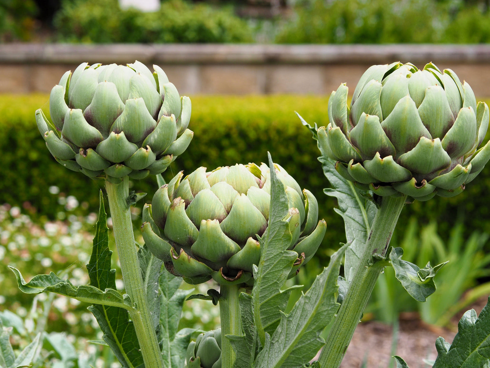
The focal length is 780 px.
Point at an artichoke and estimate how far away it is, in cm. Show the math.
Location: (225, 222)
Opposite edges: (143, 231), (316, 213)
Size in the image = √((316 - 143)² + (231 - 213)²) = 174 px
True size ≈ 10.7 cm
Depth = focal length · true size / size in the image = 780 · 10.7 / 174 = 48.0 cm
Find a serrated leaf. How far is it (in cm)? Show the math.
Location: (272, 257)
Opposite edges: (262, 343), (269, 153)
Size in the image = √((269 - 262)² + (343 - 153)²) = 190 px
True size ≈ 11.0 cm
Depth = focal length · true size / size in the image = 780 · 11.0 / 190 = 45.2 cm
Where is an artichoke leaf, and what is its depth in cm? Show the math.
Location: (404, 126)
Opposite edges: (404, 153), (406, 95)
Size in the image = √((406 - 404)² + (153 - 95)²) = 58 px
True size ≈ 3.4 cm
Depth = focal length · true size / size in the image = 780 · 3.4 / 58 = 45.7 cm
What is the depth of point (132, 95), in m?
0.47
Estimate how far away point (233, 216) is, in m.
0.47
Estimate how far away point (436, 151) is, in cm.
46.0
